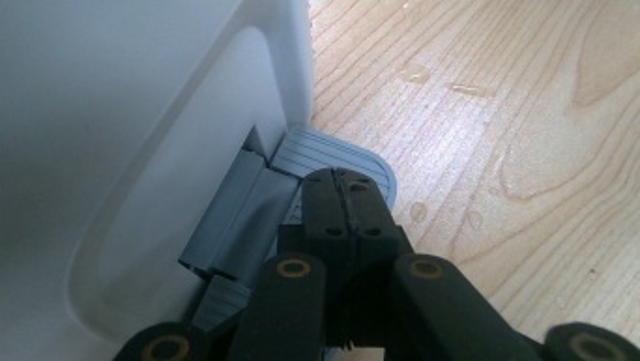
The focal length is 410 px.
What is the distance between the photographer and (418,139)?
13.8 centimetres

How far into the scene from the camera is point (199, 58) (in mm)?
69

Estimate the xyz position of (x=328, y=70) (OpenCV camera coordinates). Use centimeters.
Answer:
(0.3, -4.1, 15.2)

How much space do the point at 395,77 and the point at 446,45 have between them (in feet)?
0.079

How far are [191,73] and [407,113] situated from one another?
0.297ft

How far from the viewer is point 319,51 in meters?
0.156

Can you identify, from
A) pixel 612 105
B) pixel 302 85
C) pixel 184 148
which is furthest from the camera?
pixel 612 105

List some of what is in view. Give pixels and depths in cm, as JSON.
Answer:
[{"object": "grey ribbed pedal", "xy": [322, 148], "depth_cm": 11.4}]

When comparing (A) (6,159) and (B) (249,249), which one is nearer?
(A) (6,159)

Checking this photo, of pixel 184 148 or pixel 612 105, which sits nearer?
pixel 184 148

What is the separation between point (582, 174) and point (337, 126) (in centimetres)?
7.7

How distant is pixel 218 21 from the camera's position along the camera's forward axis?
6.9 cm

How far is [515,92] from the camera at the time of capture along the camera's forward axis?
0.471ft

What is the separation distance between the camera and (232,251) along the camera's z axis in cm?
9.0

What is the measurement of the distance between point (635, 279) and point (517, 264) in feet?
0.097

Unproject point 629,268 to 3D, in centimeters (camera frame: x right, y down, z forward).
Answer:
(8.5, 2.4, 11.6)

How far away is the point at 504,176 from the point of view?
13.0cm

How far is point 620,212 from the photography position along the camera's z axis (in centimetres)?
12.3
